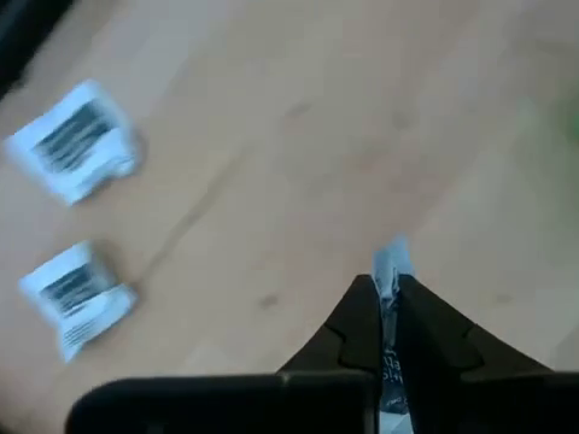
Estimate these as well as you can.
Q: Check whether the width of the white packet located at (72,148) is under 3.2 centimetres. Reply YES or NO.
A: NO
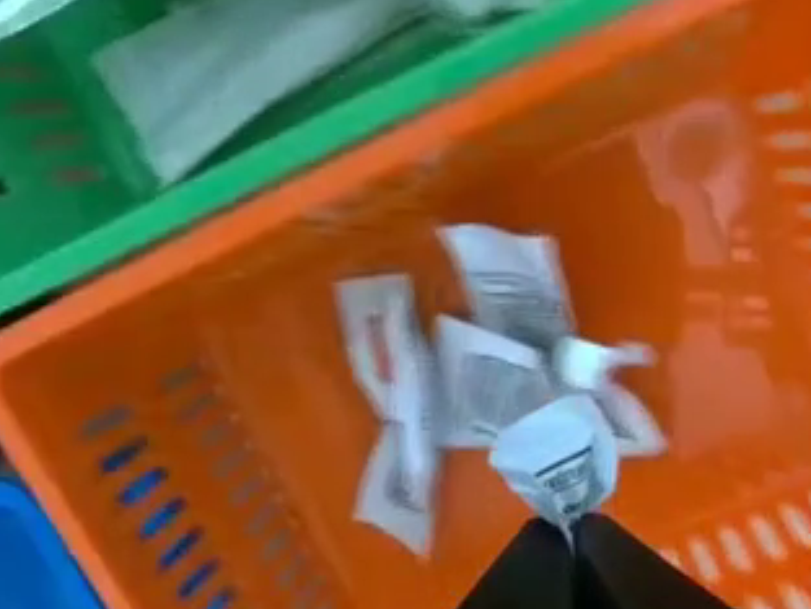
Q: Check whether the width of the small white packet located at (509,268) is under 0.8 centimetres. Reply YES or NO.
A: NO
